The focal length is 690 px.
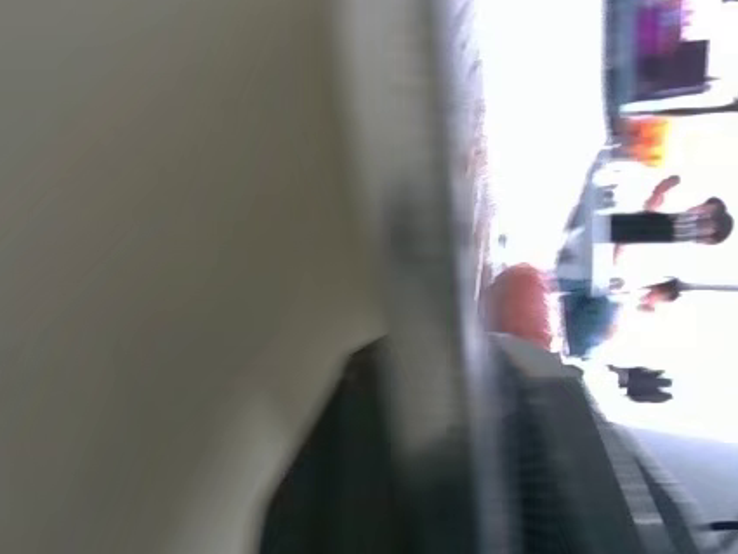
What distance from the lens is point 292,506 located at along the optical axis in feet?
0.213

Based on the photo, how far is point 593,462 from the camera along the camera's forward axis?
0.214 feet

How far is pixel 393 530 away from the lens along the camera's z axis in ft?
0.207

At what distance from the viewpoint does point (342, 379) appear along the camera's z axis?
0.078 m

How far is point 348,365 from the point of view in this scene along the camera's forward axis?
3.14 inches

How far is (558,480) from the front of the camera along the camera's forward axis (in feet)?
0.210

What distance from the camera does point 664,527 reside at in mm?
61

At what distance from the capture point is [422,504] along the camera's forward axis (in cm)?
6.7

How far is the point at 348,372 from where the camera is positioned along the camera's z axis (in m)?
0.078
